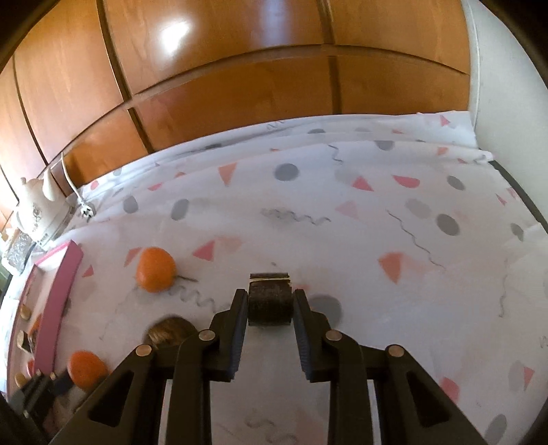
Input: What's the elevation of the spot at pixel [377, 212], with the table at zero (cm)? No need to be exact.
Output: Its height is 0 cm.
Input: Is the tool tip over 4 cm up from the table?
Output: no
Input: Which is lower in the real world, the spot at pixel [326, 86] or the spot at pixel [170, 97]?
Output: The spot at pixel [326, 86] is lower.
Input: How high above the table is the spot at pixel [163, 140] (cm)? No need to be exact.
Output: Its height is 4 cm.
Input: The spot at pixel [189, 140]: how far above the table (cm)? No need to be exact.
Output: It's 3 cm up.
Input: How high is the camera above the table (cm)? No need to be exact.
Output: The camera is at 13 cm.
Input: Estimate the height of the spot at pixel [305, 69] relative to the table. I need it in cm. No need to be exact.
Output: Its height is 12 cm.
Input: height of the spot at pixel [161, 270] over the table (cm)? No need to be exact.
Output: It's 2 cm up.
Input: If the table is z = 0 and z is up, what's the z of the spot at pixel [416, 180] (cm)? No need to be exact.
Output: It's 0 cm up.
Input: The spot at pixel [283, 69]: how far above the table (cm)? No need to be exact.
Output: Its height is 12 cm.
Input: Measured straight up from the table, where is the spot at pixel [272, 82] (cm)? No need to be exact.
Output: It's 10 cm up.
